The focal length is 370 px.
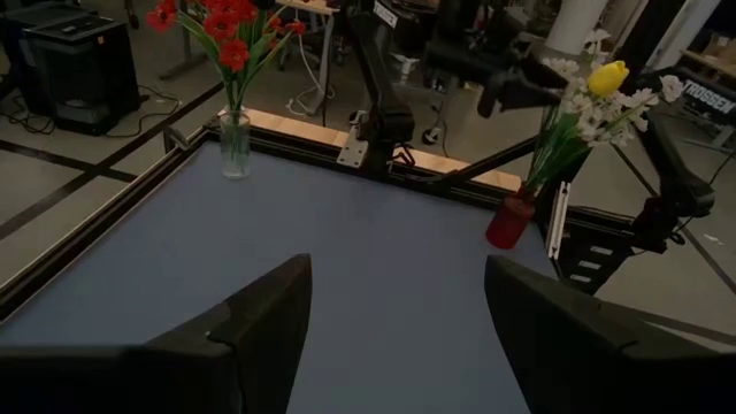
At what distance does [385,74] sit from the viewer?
2.432ft

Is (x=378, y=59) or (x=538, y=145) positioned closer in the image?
(x=538, y=145)

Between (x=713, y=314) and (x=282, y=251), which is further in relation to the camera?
(x=713, y=314)

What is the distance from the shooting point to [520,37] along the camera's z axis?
535 millimetres

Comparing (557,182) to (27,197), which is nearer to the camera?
(557,182)

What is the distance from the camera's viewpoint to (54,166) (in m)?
1.870

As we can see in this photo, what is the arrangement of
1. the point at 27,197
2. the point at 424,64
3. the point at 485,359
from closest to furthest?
the point at 485,359
the point at 424,64
the point at 27,197

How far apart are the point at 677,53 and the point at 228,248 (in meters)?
5.655

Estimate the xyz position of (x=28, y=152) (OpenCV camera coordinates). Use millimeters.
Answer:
(-1770, -300, 1909)

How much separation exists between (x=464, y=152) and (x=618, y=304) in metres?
1.406

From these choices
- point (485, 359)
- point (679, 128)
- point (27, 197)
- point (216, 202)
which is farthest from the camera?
point (679, 128)

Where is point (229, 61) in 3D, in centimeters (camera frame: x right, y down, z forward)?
(-17.9, -19.0, 47.2)

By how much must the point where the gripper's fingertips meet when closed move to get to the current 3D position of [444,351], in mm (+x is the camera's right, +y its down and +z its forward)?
(89, 169, 386)

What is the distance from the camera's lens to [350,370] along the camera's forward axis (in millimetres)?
447

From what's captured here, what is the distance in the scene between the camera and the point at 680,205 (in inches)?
27.67

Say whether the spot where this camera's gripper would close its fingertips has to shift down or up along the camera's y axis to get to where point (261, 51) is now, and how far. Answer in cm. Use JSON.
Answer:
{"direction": "up", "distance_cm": 24.6}

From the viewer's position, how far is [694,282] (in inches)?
84.73

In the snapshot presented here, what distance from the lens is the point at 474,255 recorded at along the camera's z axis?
0.660 metres

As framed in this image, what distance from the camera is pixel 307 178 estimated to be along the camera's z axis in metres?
0.746

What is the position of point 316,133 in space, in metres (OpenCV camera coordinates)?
(-0.126, -0.180, 0.882)

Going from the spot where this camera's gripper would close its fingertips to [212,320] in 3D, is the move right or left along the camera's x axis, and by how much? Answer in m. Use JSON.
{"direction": "left", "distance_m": 0.039}

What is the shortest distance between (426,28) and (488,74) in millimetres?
126

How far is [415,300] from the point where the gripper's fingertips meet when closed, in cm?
46.3

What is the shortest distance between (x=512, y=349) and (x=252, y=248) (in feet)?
1.729

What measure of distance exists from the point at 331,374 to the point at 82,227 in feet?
1.326

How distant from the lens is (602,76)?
1.524 feet

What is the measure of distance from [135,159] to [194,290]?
1.915m
